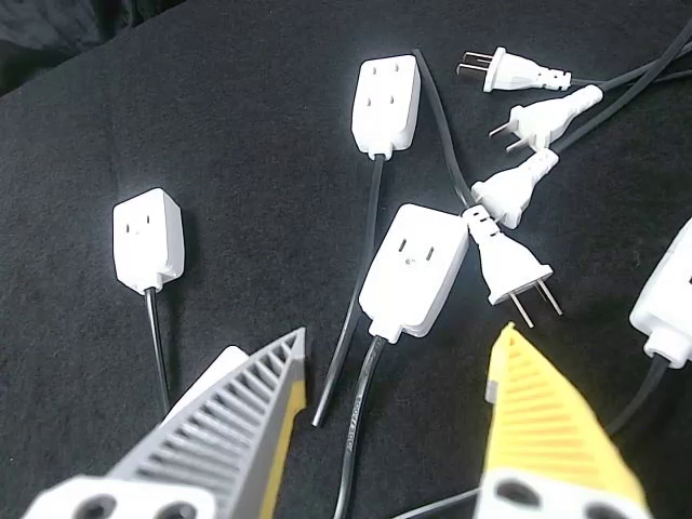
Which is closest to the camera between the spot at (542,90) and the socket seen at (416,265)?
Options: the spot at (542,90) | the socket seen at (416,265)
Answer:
the socket seen at (416,265)
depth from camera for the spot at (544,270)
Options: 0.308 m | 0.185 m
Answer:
0.185 m
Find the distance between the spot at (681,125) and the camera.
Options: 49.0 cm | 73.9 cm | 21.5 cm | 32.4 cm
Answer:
21.5 cm
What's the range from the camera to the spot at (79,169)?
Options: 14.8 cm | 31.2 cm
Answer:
31.2 cm
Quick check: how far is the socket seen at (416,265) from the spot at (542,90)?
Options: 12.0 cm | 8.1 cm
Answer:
12.0 cm
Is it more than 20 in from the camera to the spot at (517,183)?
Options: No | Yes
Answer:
No
